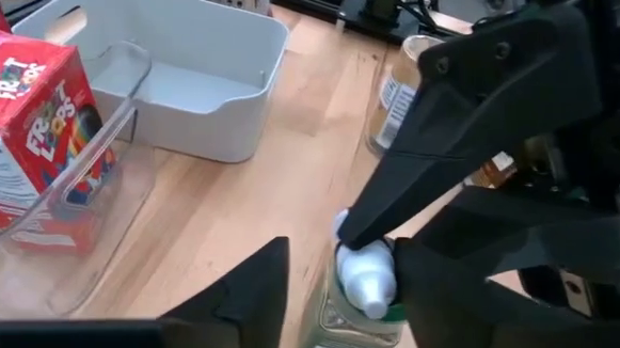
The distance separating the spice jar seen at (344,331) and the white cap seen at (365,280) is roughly eight centimetres.
